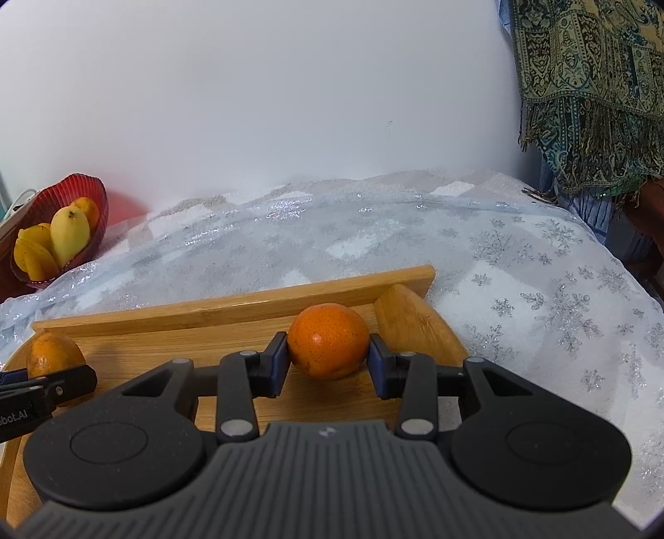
nearer item, the smaller bright tangerine at x=328, y=340 vs the glittery snowflake cloth at x=540, y=290 = smaller bright tangerine
depth margin point x=159, y=46 over point x=129, y=406 (centimeters) = 28.8
point x=299, y=528 camera depth (centimeters) = 3.3
measured depth of point x=377, y=117 (centimeters) = 44.9
point x=398, y=94 depth estimate (centimeters) = 42.6
true distance the smaller bright tangerine at x=328, y=340 to point x=159, y=46 (centimeters) = 51.6
distance from camera to point x=275, y=60 (centimeters) = 38.6
point x=491, y=448 distance from viewpoint (centimeters) = 4.6
